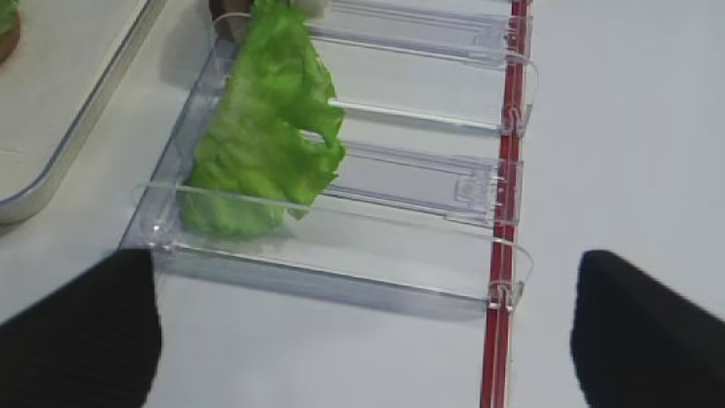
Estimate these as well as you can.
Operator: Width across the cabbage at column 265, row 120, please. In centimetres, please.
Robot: 6.6 centimetres, roughly.
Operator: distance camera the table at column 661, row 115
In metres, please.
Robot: It's 0.382 metres away.
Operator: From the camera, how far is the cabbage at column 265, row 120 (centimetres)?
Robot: About 29.1 centimetres from the camera.
